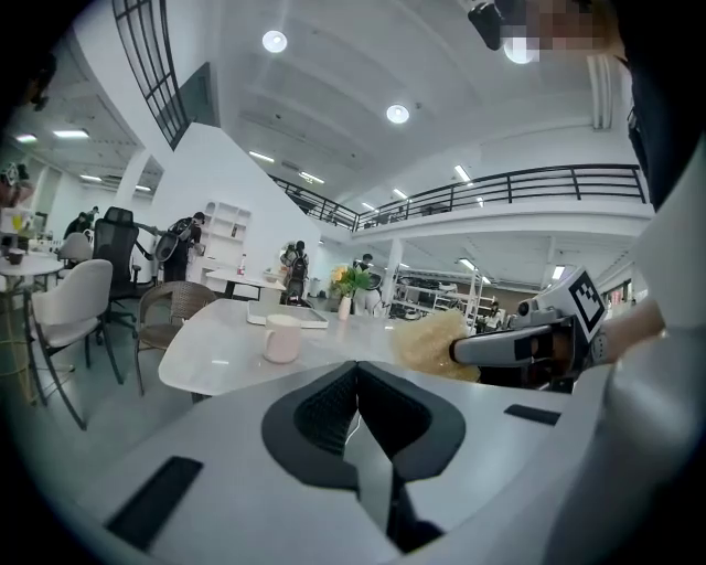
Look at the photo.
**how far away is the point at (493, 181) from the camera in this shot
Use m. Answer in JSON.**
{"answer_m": 2.46}

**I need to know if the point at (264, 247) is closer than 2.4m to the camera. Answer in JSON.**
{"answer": false}

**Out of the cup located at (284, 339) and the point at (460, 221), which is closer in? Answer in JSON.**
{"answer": "cup located at (284, 339)"}

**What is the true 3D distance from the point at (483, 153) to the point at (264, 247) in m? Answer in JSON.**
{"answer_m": 5.30}

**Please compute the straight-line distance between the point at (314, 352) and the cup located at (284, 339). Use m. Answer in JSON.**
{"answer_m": 0.13}

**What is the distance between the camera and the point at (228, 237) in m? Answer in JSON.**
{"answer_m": 2.73}

